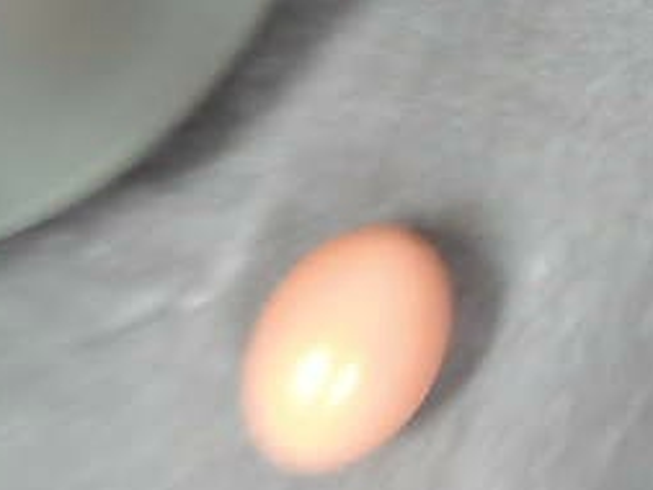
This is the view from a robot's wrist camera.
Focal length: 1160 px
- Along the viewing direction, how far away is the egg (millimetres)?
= 260
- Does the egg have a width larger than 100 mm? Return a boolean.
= False
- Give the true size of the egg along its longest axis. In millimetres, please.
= 63
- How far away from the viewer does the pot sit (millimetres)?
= 241
